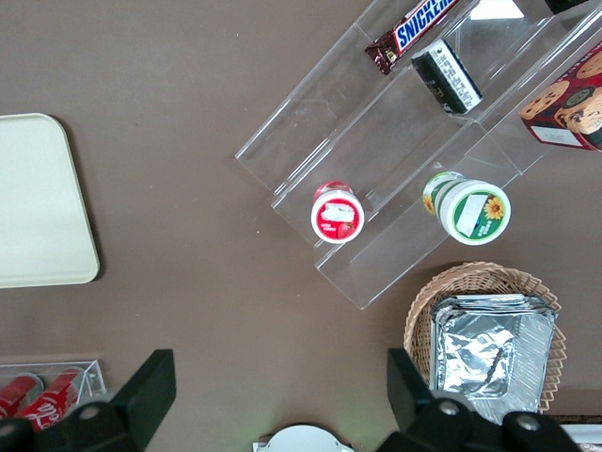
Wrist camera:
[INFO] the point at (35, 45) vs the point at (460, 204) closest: the point at (460, 204)
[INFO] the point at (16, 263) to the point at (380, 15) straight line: 0.676 meters
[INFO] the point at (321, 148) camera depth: 0.522 meters
